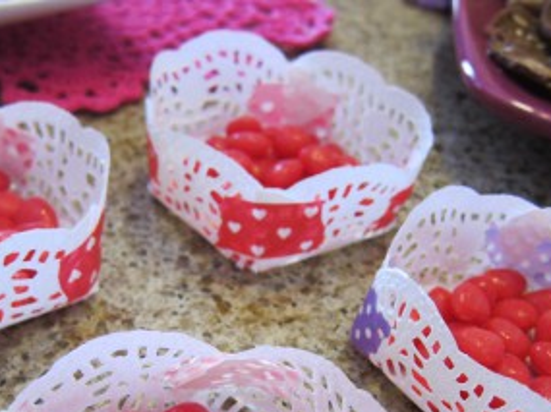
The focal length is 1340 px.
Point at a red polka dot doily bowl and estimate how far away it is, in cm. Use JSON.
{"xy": [279, 105], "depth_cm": 44.9}
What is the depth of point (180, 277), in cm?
40.2
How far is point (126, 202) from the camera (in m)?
0.428
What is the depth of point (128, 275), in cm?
40.1
